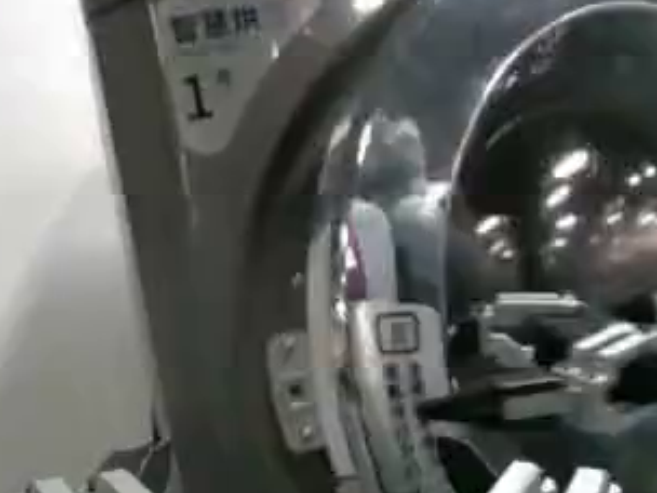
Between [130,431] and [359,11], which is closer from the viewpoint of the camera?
[359,11]

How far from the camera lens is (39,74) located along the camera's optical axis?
123.3cm

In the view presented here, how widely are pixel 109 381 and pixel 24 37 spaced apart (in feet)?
2.04

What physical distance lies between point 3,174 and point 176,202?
0.83 m

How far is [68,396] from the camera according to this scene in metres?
1.16

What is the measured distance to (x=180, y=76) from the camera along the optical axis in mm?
500

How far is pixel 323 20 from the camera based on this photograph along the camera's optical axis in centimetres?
52.9

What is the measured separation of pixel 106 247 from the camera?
1.22 meters

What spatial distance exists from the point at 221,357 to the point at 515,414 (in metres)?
0.25

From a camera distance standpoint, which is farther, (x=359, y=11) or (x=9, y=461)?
(x=9, y=461)

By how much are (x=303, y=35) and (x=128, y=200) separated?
0.17 m

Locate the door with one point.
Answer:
(627, 208)

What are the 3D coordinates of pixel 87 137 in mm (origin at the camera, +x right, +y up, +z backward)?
(-428, 193, -1242)

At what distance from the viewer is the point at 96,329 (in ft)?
3.91

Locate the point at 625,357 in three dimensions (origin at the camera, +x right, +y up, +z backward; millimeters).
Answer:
(125, -47, -309)

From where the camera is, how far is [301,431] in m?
0.50

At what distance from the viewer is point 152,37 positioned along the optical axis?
1.649ft
